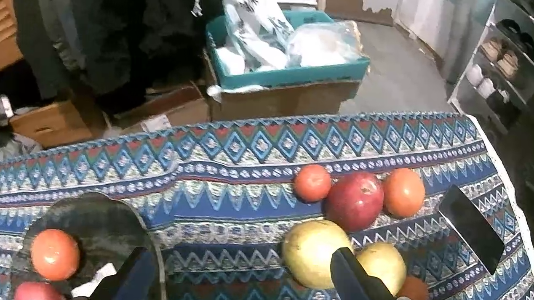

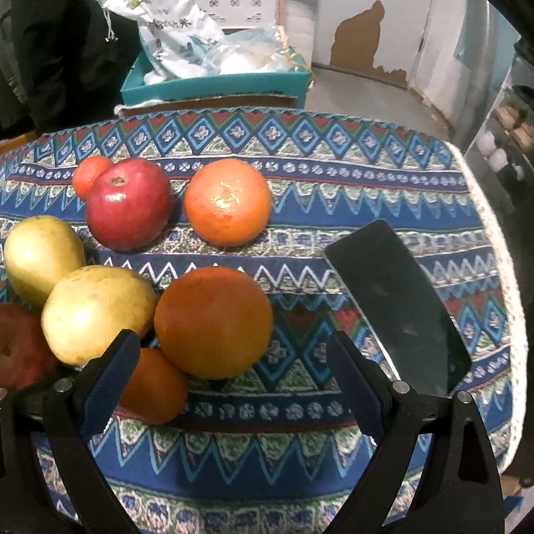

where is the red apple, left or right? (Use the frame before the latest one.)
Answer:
Right
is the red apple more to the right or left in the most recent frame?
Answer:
Left
